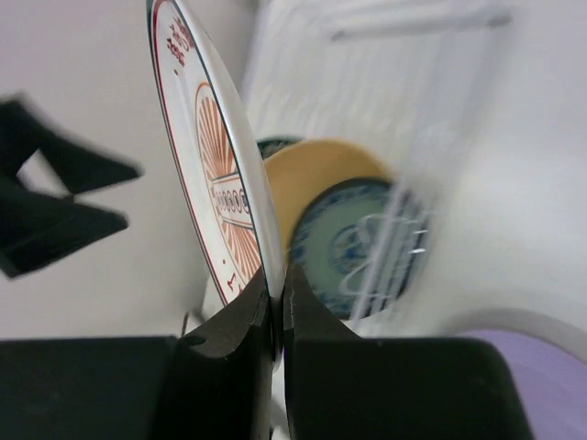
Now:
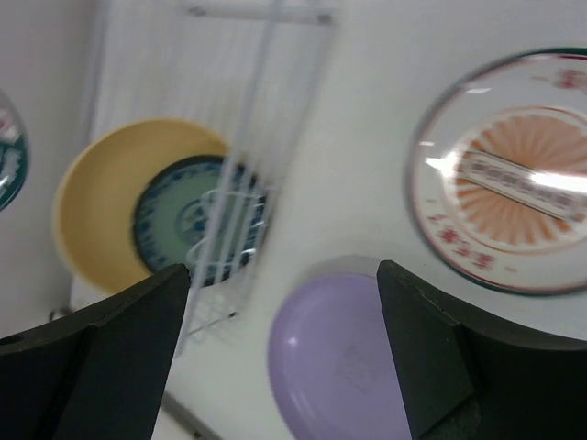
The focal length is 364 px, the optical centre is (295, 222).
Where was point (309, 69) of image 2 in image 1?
[479, 78]
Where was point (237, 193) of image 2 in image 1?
[396, 220]
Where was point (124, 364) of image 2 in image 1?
on the gripper
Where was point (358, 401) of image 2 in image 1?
out of view
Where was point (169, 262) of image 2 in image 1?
[319, 291]
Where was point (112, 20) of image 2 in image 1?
[261, 51]
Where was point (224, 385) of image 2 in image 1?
hidden
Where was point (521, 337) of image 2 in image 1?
on the gripper
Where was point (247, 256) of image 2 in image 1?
[403, 289]
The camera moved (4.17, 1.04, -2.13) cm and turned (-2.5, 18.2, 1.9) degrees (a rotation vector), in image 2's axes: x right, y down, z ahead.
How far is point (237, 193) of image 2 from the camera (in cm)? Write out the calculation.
Same point in image 1: (396, 220)
Lens distortion: small
Corrected for the turn = (396, 220) rotated by (2.5, -18.2, -1.9) degrees = (278, 203)
Disparity in x = 278 - 237 = 41 px
Pixels from centre = 278 - 295 = -17 px
Depth = (focal length · move right - pixels from centre · move ahead) / disparity = (364 · 4.17 - (-17) · (-2.13)) / 41 = (1517.88 - 36.21) / 41 = 1481.67 / 41 = 36.1 cm
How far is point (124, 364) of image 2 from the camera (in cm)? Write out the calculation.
Same point in image 1: it moves with the camera, so can't triangulate
Depth by eye ≈ 9.4 cm
